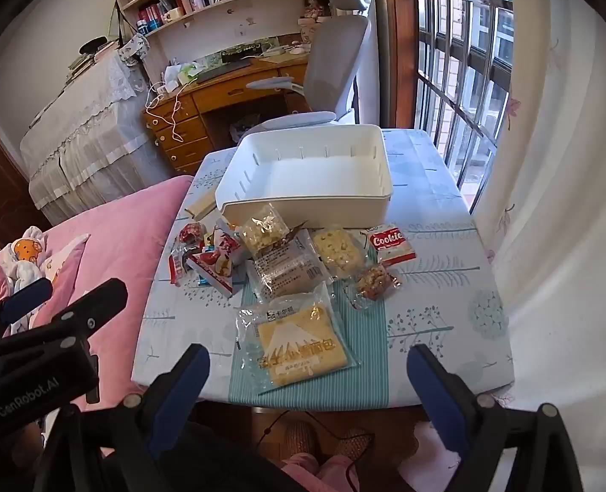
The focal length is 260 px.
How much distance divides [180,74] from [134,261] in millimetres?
1221

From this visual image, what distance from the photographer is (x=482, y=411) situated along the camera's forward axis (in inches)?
2.25

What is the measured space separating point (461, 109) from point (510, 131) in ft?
1.460

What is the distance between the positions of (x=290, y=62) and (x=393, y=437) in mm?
1704

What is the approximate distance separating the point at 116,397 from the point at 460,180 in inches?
46.74

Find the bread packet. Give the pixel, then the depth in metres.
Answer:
(301, 347), 0.334 metres

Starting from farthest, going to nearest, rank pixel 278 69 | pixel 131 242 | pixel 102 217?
pixel 278 69 > pixel 102 217 > pixel 131 242

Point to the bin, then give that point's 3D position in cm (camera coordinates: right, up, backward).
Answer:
[307,172], at (1.0, 16.8, -58.4)

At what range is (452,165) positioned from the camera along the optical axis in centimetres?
77.7

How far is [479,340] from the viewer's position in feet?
1.003

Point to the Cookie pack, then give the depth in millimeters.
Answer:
(390,243), 418 millimeters

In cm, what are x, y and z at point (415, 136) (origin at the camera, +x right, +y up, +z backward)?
(30.5, 30.8, -62.6)

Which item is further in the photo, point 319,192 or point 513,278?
point 319,192

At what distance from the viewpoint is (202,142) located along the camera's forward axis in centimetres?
143.5

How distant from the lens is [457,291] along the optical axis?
1.180ft

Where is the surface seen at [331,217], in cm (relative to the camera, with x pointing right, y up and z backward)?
(4.8, 5.0, -44.8)

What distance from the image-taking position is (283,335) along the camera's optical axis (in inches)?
13.58

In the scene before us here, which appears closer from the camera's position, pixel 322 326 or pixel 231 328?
pixel 322 326

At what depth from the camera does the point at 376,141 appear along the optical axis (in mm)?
541

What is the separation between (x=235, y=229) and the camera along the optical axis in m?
0.472
